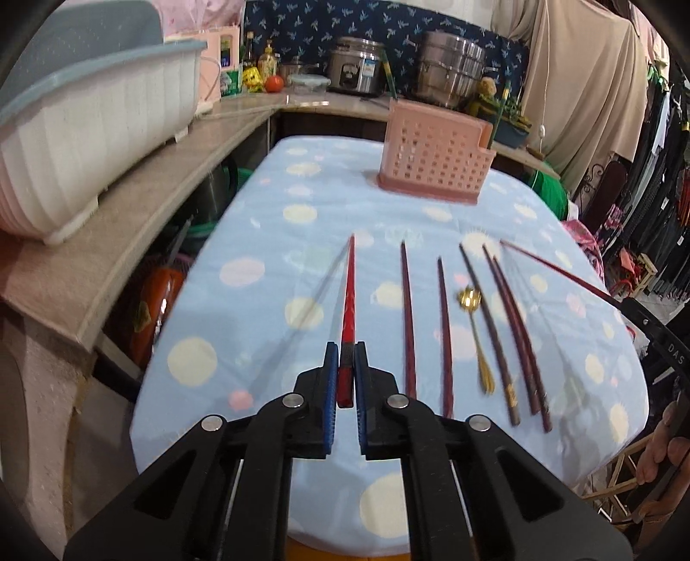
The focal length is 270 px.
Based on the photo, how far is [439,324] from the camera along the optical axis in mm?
245

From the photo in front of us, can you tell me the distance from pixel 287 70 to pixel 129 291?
1.07 metres

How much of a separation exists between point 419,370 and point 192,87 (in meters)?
0.50

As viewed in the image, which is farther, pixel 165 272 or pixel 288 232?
pixel 165 272

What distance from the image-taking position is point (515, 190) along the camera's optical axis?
53.2 centimetres

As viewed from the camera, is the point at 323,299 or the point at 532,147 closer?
the point at 323,299

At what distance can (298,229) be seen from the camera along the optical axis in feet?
1.03

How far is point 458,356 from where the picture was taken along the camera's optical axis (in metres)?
0.22

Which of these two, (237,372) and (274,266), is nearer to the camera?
(237,372)

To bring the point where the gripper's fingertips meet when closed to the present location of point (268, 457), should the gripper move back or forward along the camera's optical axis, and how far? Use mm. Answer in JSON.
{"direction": "back", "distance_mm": 81}

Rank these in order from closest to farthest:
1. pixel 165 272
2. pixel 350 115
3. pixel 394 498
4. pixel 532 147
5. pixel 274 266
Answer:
pixel 394 498 < pixel 274 266 < pixel 165 272 < pixel 350 115 < pixel 532 147

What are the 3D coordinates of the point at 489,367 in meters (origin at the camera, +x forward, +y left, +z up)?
(0.215, -0.135, -0.082)

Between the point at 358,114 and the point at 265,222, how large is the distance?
570mm

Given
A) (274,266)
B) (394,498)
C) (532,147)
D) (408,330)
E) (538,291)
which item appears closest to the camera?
(394,498)

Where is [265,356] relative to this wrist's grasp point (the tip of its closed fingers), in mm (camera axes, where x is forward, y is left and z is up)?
(73, 66, -27)

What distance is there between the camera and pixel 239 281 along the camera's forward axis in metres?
0.25

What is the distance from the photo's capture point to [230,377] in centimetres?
18.6

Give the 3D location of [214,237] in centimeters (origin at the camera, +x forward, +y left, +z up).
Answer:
(29.1, 16.0, 5.1)

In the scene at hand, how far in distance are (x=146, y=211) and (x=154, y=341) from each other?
225 millimetres

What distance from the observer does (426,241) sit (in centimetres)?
32.9

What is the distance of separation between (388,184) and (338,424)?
35.6 cm

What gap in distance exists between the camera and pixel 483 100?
0.76m

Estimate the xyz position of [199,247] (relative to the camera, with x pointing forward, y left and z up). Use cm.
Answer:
(53.3, 33.3, 7.4)

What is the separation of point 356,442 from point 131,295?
1.660 feet

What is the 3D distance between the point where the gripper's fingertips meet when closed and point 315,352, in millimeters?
89

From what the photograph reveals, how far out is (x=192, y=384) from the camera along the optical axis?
175 mm

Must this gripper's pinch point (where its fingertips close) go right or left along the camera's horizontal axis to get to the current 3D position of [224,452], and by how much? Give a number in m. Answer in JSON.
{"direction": "left", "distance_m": 0.032}
